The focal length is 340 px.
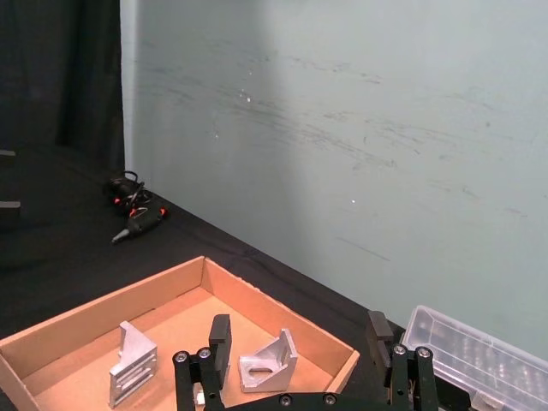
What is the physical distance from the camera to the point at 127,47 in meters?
0.921

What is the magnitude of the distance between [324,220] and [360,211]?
8.3 centimetres

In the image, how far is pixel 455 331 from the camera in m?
0.340

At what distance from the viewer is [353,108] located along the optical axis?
64.5 centimetres

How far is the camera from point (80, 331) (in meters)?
0.283

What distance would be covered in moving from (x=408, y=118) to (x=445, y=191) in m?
0.143

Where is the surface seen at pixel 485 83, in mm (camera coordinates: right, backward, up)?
(327, -517, 190)

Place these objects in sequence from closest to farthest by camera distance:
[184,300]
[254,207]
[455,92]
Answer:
[184,300]
[455,92]
[254,207]

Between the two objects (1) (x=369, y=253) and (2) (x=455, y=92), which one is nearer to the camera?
(2) (x=455, y=92)

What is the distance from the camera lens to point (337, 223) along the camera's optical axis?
0.710m

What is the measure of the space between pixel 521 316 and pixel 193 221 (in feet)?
1.840

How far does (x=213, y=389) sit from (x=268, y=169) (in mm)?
681

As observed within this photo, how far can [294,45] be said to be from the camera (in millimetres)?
690

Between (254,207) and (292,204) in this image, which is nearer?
(292,204)

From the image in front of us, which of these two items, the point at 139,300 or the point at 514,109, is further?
the point at 514,109

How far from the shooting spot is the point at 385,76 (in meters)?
0.601

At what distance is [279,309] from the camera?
1.120ft

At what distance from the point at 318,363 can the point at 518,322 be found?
43.3cm

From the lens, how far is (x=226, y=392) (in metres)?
0.281

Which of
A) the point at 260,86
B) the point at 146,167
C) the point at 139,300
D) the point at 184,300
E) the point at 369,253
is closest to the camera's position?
the point at 139,300

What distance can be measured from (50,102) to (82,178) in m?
0.328

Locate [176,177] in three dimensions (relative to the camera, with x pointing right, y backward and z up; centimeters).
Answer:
(-27.7, -96.4, 8.2)

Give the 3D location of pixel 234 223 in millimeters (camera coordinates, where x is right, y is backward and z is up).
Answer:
(-102, -877, -43)
